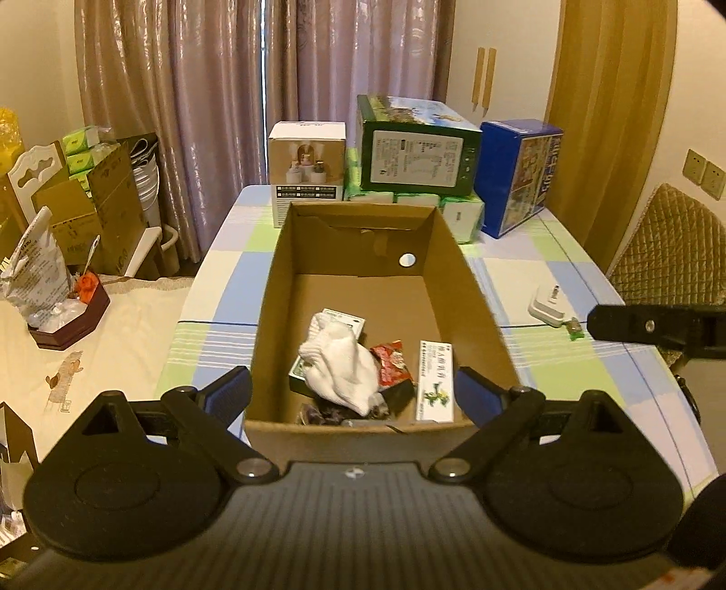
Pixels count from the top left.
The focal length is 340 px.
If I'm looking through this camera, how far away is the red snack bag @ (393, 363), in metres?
about 0.395 metres
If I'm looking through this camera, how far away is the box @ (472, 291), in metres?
about 0.347 metres
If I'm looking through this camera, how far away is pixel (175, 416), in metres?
about 0.076 metres
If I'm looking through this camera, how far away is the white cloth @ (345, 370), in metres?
about 0.320 metres
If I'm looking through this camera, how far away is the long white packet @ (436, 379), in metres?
about 0.364 metres
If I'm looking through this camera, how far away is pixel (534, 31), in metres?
about 0.620 metres
